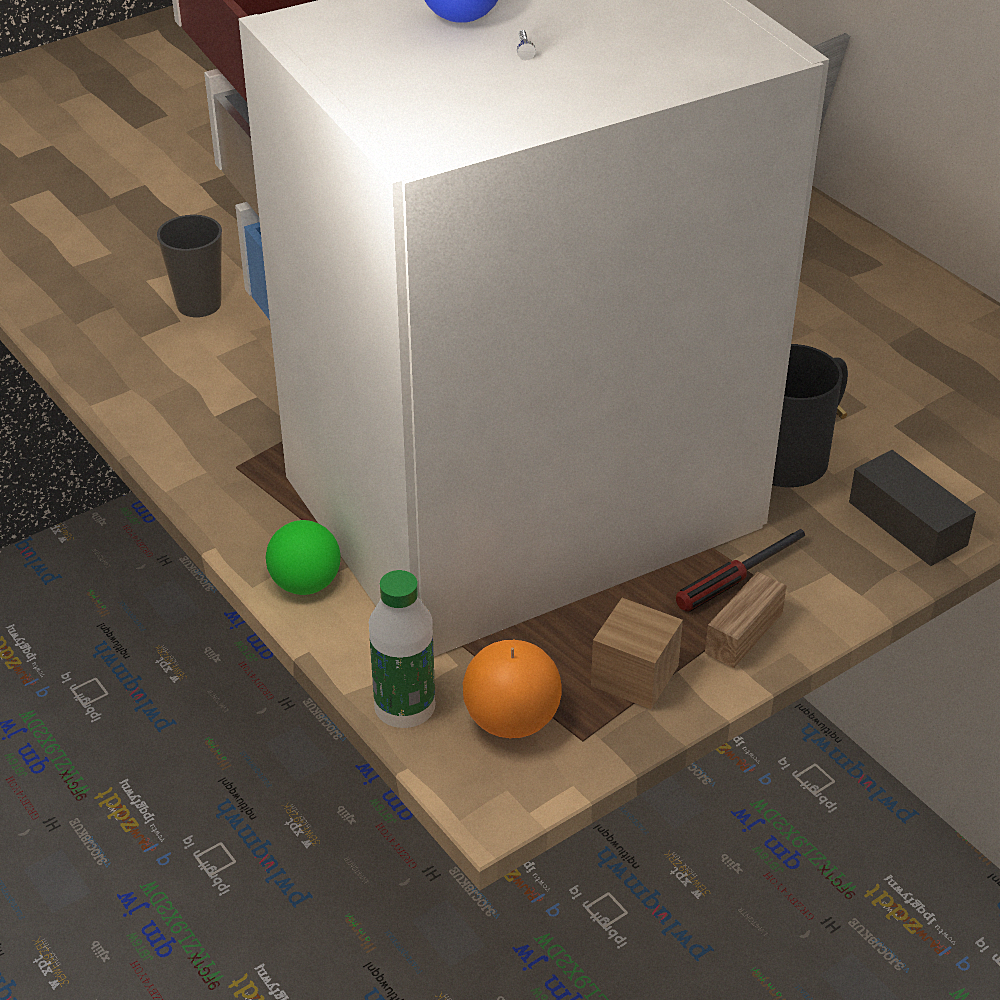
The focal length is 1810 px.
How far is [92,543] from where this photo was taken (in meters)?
2.847

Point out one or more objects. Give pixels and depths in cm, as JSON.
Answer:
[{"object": "block", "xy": [745, 619], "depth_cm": 155.0}, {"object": "bolt", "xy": [525, 47], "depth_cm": 137.0}]

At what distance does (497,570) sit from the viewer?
1.542 meters

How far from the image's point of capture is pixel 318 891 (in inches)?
92.66

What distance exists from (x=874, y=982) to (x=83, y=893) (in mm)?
1017

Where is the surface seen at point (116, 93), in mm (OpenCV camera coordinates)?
(-489, -519, 2305)

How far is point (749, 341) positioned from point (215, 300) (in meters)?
0.669

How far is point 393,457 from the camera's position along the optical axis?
1436 millimetres

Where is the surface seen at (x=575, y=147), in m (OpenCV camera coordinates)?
(0.054, -0.254, 1.303)

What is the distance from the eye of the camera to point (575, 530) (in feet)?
5.122

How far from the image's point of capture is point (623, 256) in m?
1.392

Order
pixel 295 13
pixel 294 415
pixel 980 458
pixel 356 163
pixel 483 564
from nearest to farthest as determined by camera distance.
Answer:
pixel 356 163 < pixel 295 13 < pixel 483 564 < pixel 294 415 < pixel 980 458

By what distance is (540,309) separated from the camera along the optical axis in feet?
4.535

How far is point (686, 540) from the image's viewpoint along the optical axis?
1647 millimetres

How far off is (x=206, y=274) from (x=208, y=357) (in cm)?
9.0

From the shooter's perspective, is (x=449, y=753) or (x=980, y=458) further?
(x=980, y=458)

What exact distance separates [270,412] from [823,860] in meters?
1.037

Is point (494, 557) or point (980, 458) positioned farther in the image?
point (980, 458)
